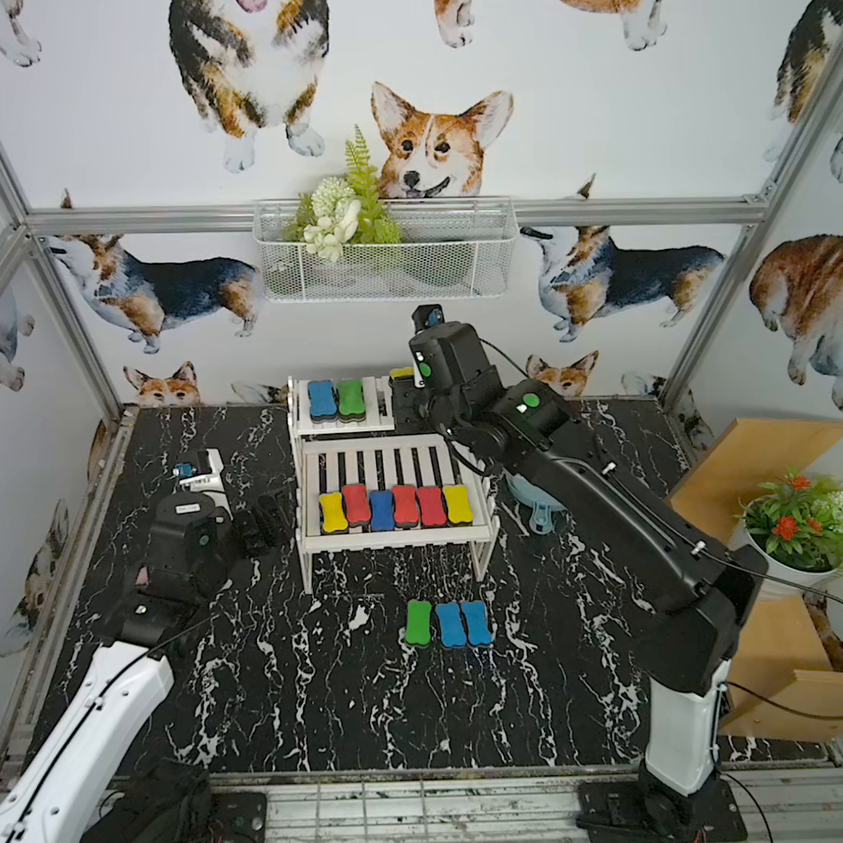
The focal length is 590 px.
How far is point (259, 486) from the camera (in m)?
1.114
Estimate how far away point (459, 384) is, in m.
0.578
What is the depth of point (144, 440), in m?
1.194
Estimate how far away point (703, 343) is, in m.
1.142
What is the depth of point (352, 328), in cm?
113.8
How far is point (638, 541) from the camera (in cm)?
49.7
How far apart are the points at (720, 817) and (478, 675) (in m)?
0.341
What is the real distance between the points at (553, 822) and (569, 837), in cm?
2.6
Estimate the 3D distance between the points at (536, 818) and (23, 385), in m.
0.986
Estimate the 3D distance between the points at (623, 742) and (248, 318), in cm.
93.6
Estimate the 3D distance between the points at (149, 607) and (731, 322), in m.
1.108
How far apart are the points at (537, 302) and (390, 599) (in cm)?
61.4
